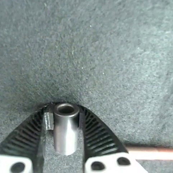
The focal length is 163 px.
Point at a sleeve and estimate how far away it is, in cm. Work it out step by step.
Pixel: (66, 133)
Edges: (64, 155), (67, 102)
Size in pixels = sqrt((67 - 64)**2 + (155 - 102)**2) = 53 px
Real size ~ 4.1 cm
Distance from the camera = focal length * real size / size in pixels = 163 * 4.1 / 53 = 12.6 cm
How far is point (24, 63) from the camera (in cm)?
12.0
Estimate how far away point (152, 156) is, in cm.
15.6
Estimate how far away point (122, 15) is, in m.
0.11
